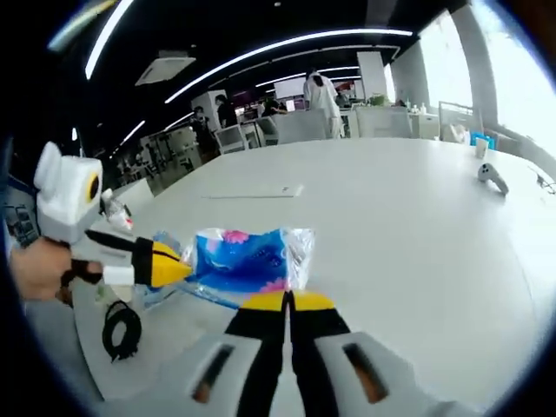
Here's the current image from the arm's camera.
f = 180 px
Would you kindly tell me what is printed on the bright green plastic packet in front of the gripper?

The plastic packet in front of the gripper is actually blue rather than green, and it has pink flower-like shapes on it.

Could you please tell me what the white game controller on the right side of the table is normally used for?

It is normally used for playing video games.

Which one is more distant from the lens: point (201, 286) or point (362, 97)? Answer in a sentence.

Point (362, 97) is the farther one.

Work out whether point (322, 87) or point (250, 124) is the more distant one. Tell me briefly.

point (250, 124)

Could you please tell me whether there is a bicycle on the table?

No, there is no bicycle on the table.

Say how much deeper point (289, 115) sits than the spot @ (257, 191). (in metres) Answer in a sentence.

It's 0.94 m deeper.

